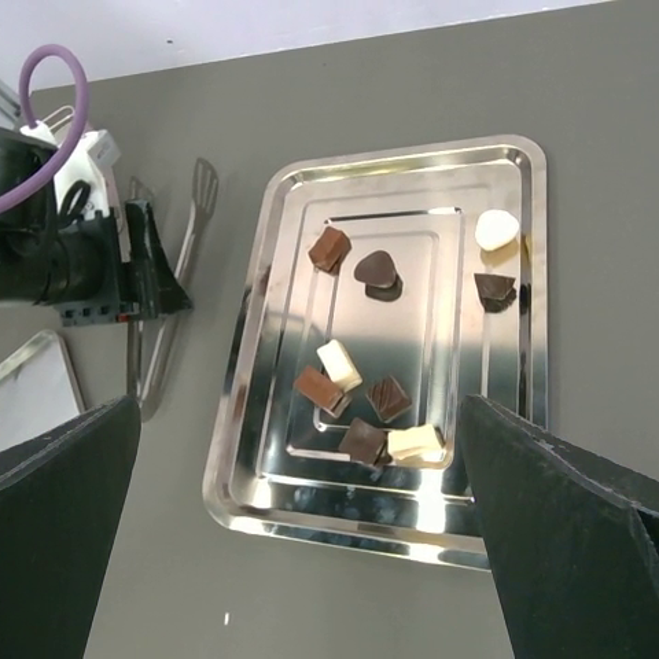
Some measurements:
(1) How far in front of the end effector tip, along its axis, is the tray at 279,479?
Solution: 10.6cm
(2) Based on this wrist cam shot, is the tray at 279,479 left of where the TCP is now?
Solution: yes
